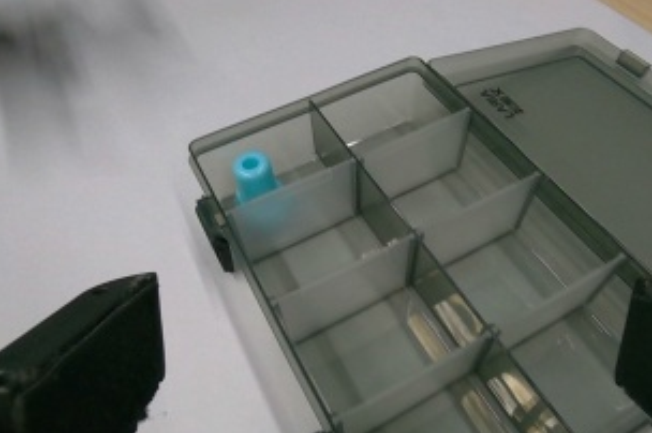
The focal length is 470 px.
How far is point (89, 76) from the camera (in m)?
0.324
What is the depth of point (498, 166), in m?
0.238
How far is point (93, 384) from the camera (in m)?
0.067
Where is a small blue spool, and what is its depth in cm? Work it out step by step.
Position in the image: (254, 170)
Opposite edges: (237, 180), (271, 167)
Size in pixels = sqrt((271 - 237)^2 + (180 - 167)^2) = 36 px
Real size ≈ 1.7 cm
Depth = focal length * real size / size in pixels = 470 * 1.7 / 36 = 22.2 cm
